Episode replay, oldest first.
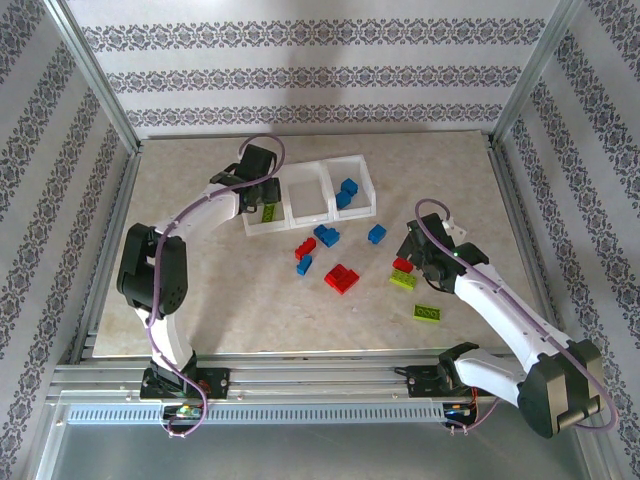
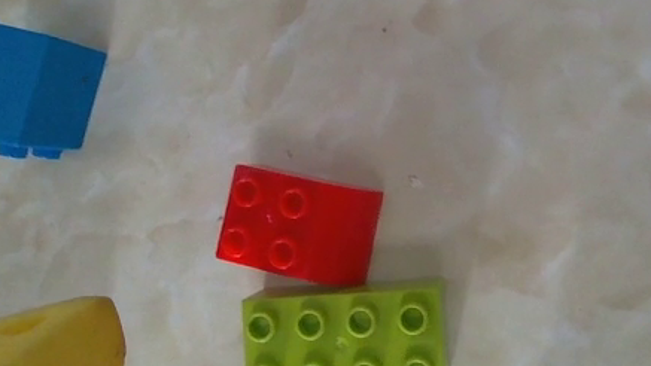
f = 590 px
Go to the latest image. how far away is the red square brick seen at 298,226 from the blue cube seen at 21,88 around 103mm
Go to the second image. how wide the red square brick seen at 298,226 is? around 31mm
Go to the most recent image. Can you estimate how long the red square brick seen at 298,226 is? around 50mm
